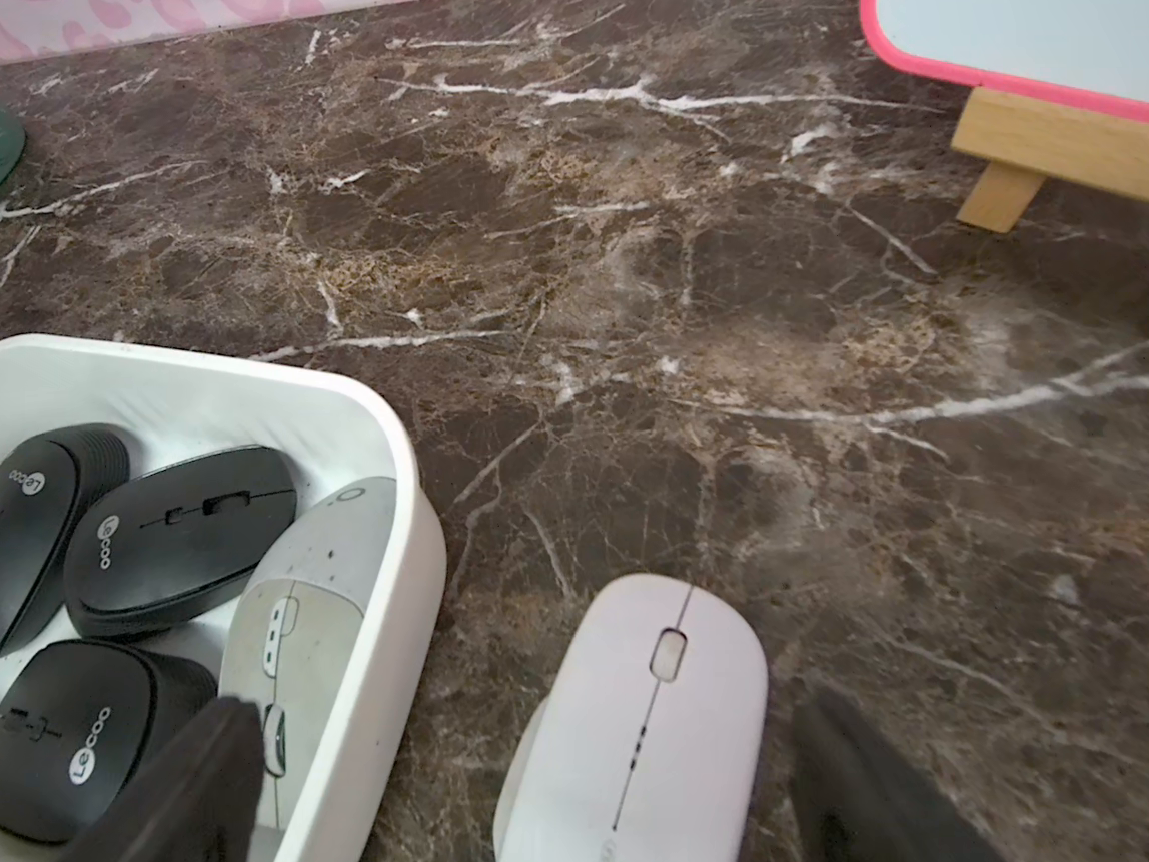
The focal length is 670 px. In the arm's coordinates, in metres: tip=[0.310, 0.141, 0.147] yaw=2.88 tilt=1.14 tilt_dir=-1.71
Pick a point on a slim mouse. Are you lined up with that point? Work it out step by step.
Slim mouse: pixel (634, 746)
Spot straight below the gripper: (622, 818)
Error right in the image ≈ 0.004 m
Error up in the image ≈ 0.016 m
Image right, in the arm's axes = (cos(yaw), sin(yaw)) = (cos(2.88), sin(2.88)) = (-0.966, 0.259)
Image up, in the arm's axes = (-sin(yaw), cos(yaw)) = (-0.259, -0.966)
Move = error right × image right + error up × image up = 0.004 × (-0.966, 0.259) + 0.016 × (-0.259, -0.966) = (-0.008, -0.014) m
Target = tip + move = (0.310, 0.141) + (-0.008, -0.014) = (0.302, 0.127) m
Distance to move = √((-0.008)² + (-0.014)²) = 0.016 m
Lined up (within 0.02 m)? 0.016 < 0.02, so yes
